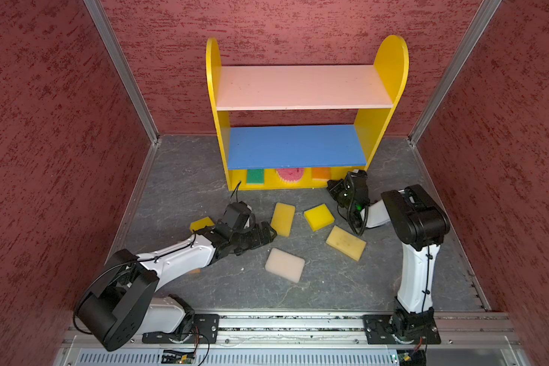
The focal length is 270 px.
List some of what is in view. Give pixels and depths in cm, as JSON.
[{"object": "green yellow sponge", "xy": [254, 177], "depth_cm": 106.1}, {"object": "smiley face sponge", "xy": [292, 176], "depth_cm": 103.6}, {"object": "pale pink sponge", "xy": [288, 266], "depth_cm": 85.5}, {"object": "tan yellow sponge", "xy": [351, 246], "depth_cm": 89.1}]
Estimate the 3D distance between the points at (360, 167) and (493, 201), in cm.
40.2
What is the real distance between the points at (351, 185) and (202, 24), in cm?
70.5
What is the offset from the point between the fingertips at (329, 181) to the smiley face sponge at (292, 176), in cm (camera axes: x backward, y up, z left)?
2.7, 2.2, 14.6
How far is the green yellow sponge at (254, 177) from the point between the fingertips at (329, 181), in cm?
29.3
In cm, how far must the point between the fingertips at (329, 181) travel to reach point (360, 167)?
13.3
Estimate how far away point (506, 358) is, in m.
0.724
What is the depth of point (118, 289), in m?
0.477
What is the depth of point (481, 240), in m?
0.878
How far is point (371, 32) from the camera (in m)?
0.903
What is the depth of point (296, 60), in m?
0.980
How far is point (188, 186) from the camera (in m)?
1.063
